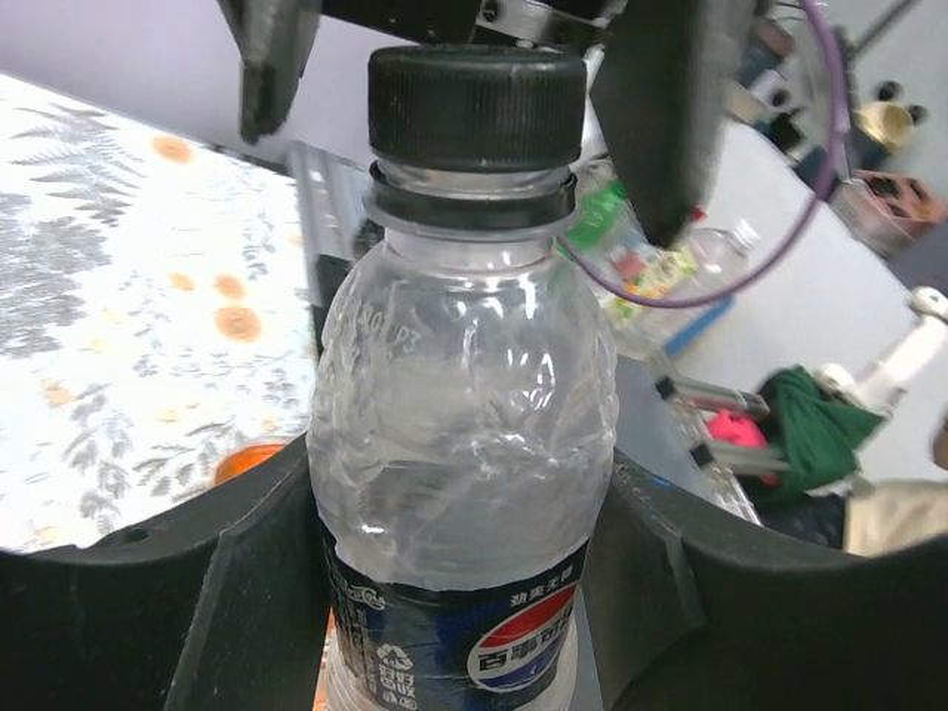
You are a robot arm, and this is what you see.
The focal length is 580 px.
The length of the black cap is about 0.03 metres.
From the viewpoint of this photo, the black cap is 0.07 metres away.
The dark label appears at a camera distance of 0.10 metres.
